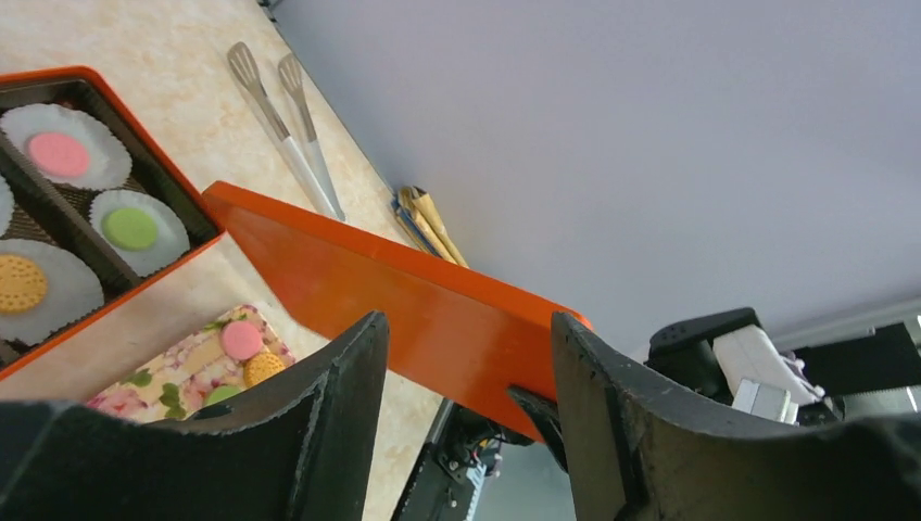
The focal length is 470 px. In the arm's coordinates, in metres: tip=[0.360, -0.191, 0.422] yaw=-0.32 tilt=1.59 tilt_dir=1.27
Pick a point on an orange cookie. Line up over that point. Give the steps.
Orange cookie: at (24, 282)
Where the gripper would land: (50, 520)
Gap right in the picture ≈ -0.104 m
Gap up in the picture ≈ 0.151 m
Picture right, in the arm's axes = (cos(yaw), sin(yaw)) = (cos(-0.32), sin(-0.32)) = (0.949, -0.315)
Picture up, in the arm's axes = (-sin(yaw), cos(yaw)) = (0.315, 0.949)
Move = gap right * picture right + gap up * picture up = -0.104 * (0.949, -0.315) + 0.151 * (0.315, 0.949) = (-0.051, 0.176) m
New position = tip + move = (0.360, -0.191) + (-0.051, 0.176) = (0.309, -0.015) m
Distance to move = sqrt((-0.051)^2 + 0.176^2) = 0.183 m
Lined up before moving (within 0.02 m)? 0.183 >= 0.02, so no
